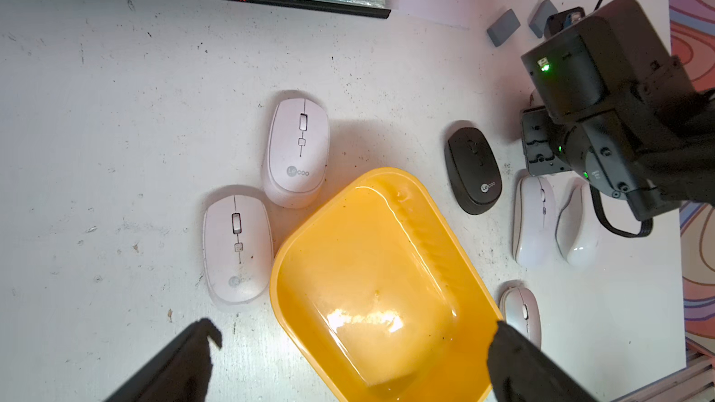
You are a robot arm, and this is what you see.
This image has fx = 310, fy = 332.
1. The black mouse at (473, 168): still ahead of the fingertips after they advance 15 cm in the direction they face?
1) No
2) Yes
2
2. Give the depth of the grey mouse at (518, 305) relative to the camera.
1) 24.9 cm
2) 59.8 cm
3) 38.6 cm
4) 16.1 cm
3
3. Should the end effector go left or right so it's aligned with the black mouse at (473, 168)?
1) right
2) left
1
